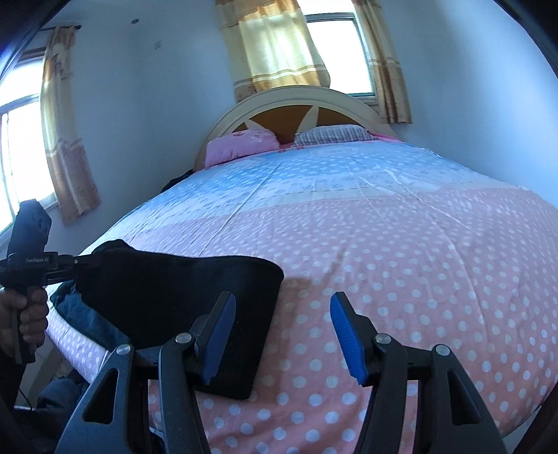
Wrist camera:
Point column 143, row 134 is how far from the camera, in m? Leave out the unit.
1.856
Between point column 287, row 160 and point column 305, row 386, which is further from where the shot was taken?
point column 287, row 160
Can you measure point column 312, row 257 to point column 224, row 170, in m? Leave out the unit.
1.052
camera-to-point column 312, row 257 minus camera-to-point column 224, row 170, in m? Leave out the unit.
-0.890
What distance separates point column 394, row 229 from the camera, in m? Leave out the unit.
0.284
